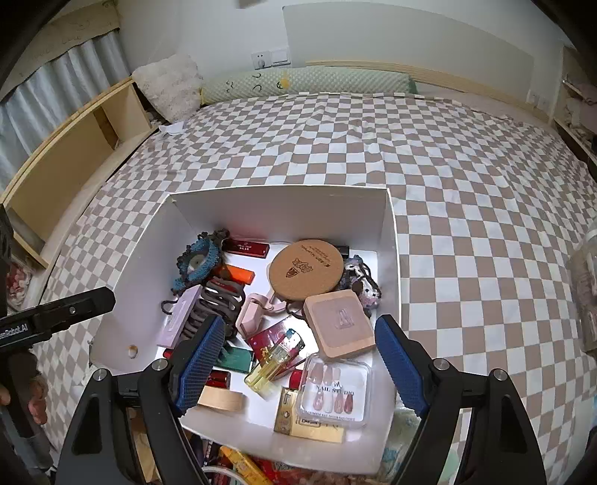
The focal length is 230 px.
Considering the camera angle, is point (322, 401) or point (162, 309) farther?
point (162, 309)

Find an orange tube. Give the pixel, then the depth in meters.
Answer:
[238,274], 0.321 meters

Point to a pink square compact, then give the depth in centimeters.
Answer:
[339,323], 23.2 centimeters

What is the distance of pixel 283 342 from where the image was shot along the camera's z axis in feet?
0.770

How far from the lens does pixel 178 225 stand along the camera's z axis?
327 mm

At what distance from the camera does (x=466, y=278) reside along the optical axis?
0.273 meters

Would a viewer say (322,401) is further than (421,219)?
No

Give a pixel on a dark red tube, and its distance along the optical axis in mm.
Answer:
(246, 247), 349 mm

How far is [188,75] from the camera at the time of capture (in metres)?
0.682

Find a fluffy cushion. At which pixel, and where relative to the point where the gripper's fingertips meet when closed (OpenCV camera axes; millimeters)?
(168, 84), offset (-526, -717, 474)

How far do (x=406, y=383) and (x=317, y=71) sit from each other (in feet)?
3.268

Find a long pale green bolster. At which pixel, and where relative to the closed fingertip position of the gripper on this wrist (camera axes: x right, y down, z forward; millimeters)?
(309, 82), offset (34, -709, 575)

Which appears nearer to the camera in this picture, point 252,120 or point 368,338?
point 368,338

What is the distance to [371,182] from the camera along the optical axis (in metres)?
0.397

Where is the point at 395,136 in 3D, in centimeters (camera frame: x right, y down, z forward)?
(23.8, -30.2, 48.9)

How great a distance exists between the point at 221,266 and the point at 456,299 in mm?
342

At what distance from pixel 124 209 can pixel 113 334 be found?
426 mm

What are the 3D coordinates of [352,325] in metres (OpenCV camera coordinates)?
(0.055, 0.073, 0.231)

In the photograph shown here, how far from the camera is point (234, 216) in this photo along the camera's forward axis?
0.319 metres

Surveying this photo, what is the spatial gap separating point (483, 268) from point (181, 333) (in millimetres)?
438

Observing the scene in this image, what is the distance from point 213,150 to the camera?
56.3cm

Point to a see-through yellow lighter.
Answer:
(274, 364)

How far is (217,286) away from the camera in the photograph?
0.891ft
